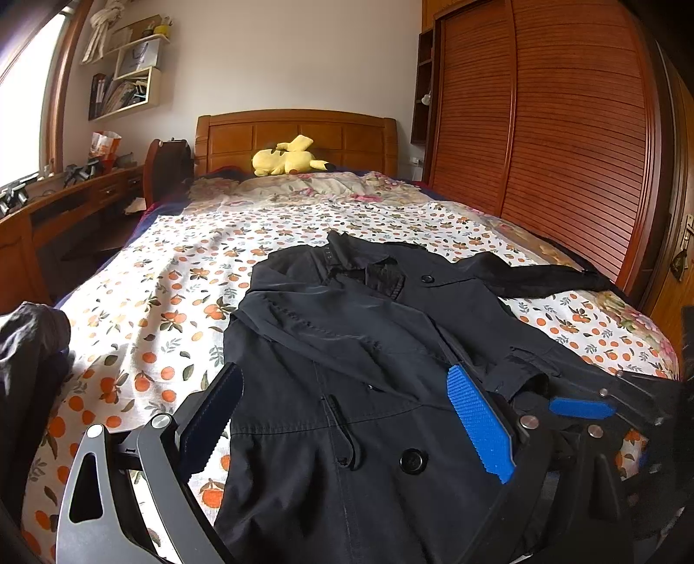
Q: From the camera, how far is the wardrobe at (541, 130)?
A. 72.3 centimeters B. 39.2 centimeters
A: A
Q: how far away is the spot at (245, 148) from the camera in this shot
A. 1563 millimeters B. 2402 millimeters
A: A
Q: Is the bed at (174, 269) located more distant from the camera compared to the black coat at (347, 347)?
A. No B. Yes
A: B
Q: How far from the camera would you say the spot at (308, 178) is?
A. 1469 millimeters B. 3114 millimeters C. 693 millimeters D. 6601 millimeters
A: A
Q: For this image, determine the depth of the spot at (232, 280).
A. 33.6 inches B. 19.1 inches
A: B
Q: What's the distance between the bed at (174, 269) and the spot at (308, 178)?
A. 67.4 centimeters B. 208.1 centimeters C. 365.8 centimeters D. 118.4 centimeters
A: D
